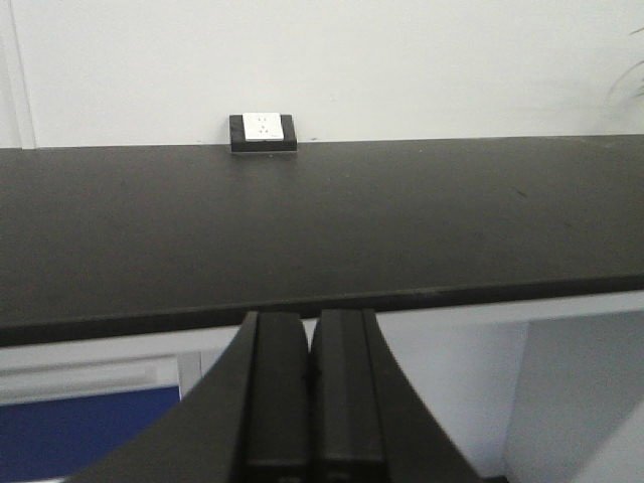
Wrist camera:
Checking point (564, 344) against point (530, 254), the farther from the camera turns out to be point (564, 344).
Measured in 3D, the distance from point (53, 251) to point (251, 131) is 0.558 metres.
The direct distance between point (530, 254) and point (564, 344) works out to 0.414 metres.
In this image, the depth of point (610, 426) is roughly 0.844 metres.
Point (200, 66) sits 1.065 metres from the camera.
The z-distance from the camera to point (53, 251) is 0.606 metres.
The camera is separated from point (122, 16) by 1.002 metres.
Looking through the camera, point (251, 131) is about 1.081 metres away.
